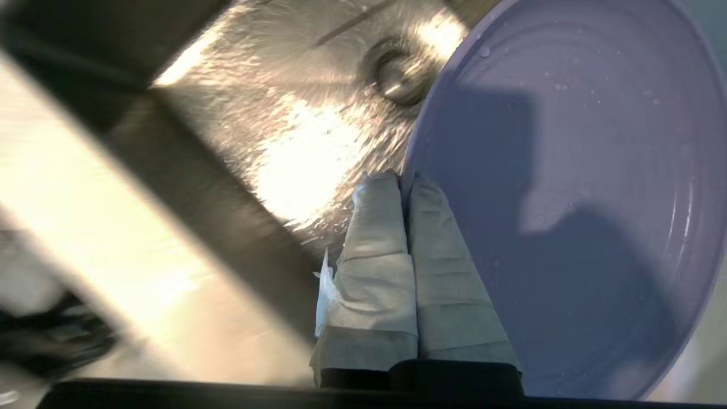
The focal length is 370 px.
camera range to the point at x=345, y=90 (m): 0.535
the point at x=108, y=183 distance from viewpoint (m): 0.312
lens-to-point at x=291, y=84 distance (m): 0.530
